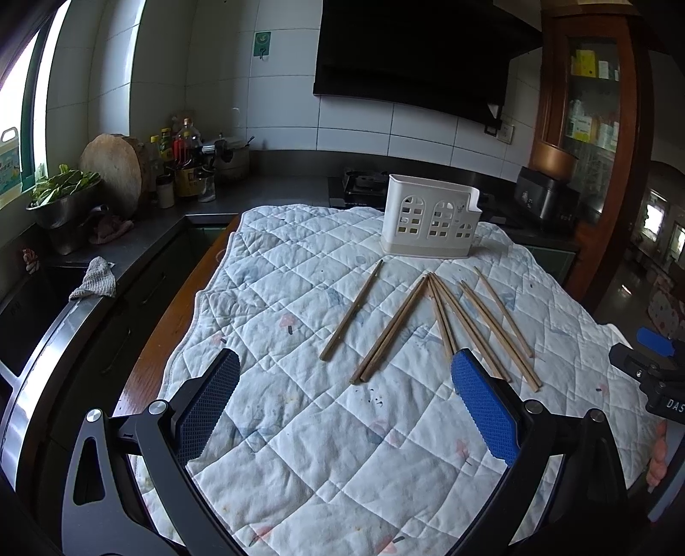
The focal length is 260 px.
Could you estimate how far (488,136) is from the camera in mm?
1094

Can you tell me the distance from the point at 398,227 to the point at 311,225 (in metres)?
0.212

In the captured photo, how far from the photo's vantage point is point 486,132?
108.4 cm

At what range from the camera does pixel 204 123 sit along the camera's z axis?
3.180 ft

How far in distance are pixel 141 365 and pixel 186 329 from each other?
0.281ft

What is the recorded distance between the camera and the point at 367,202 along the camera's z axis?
84.8cm

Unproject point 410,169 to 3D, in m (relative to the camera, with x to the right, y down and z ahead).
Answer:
(0.311, -0.517, 1.170)

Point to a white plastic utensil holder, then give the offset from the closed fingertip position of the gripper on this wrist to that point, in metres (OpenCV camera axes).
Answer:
(430,218), offset (0.159, -0.143, 0.337)

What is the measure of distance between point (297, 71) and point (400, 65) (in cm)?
45.3

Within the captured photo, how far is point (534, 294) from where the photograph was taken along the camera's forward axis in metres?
0.434

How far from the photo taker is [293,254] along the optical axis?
18.70 inches

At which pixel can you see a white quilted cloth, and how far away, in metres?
(300,428), 0.210 metres

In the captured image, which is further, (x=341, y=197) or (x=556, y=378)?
(x=341, y=197)

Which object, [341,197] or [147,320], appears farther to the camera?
[341,197]

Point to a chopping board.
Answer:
(114, 171)

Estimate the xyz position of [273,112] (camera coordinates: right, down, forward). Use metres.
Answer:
(-0.326, -0.741, 0.995)

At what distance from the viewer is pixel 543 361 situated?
286 millimetres

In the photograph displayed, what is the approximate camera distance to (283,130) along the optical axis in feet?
3.442

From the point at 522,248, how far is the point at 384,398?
0.606 m
